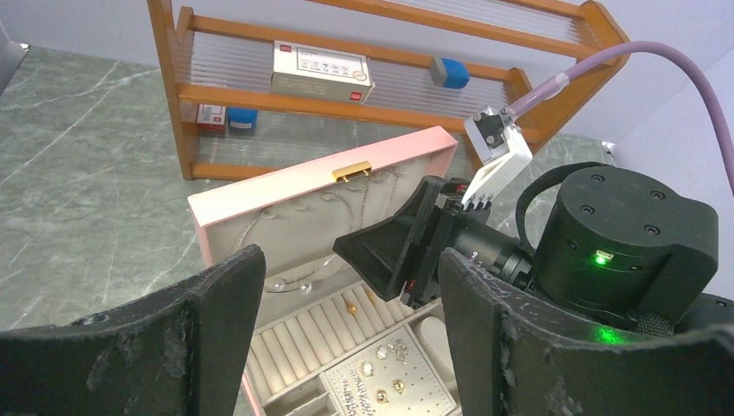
the pink box at pixel [317, 208] distance along gripper axis - 12.3 cm
the pink box at pixel [317, 208] left/right from fingers - Left by 3.7 cm
